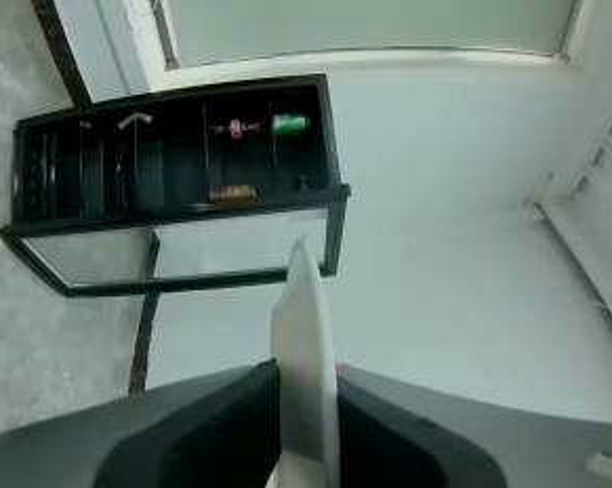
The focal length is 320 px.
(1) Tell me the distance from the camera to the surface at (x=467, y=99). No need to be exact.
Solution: 1.3 metres
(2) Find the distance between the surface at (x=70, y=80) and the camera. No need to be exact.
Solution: 1.0 metres
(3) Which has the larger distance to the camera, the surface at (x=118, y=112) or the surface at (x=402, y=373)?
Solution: The surface at (x=402, y=373)
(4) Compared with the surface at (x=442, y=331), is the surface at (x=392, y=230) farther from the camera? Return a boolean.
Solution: True
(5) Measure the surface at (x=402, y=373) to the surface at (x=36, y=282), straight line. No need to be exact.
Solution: 1.6 metres
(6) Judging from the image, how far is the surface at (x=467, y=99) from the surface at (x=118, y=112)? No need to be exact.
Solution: 1.5 metres
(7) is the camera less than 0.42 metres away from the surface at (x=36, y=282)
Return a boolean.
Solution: False
